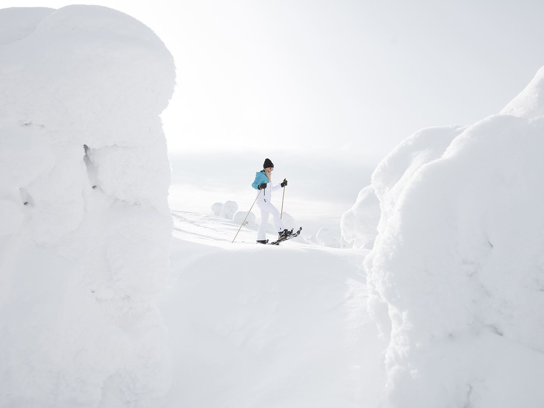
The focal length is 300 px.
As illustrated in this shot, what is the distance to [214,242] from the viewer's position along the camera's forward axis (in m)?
6.93

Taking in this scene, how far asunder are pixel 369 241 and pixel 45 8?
1155cm

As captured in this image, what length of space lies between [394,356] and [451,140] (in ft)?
5.69

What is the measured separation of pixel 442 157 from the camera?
2.17 metres

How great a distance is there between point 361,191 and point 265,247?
9331 millimetres

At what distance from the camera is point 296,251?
481 centimetres

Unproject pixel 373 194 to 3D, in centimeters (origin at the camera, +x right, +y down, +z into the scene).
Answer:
(410, -40, 1215)

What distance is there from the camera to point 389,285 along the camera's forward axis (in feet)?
6.84

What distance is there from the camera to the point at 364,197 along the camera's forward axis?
41.9ft

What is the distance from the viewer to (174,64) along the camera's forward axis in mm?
2930

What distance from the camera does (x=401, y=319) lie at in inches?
81.1

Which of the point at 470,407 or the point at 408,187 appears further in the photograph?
the point at 408,187

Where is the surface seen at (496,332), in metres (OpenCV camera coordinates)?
(1.37, 0.78, 1.80)

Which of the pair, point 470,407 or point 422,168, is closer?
point 470,407

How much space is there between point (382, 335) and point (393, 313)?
380 mm

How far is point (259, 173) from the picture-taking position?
786 centimetres

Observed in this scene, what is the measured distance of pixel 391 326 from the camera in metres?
2.36

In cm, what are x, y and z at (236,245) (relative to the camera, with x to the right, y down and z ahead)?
(-65, 75, 554)

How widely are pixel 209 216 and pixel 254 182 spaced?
8.73 m

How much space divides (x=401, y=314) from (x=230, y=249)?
313cm
